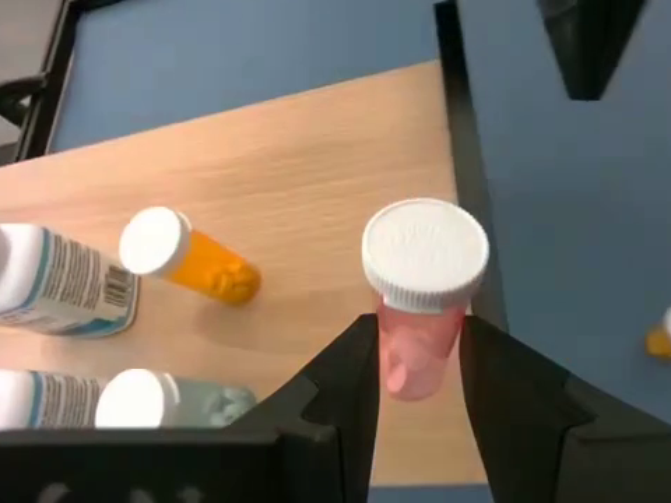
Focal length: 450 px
Which one is deeper in the image, the surface at (382, 401) or the shelf near (291, 182)? The shelf near (291, 182).
i need the depth for the surface at (633, 192)
[meters] 0.302m.
What's the depth to the pink bottle near (420, 302) in meters? 0.078m.
Checking: how far is the surface at (557, 295) from my camera right now in meters? 0.296m.
Tell me the distance between the camera and the surface at (432, 348). [meters] 0.097m.
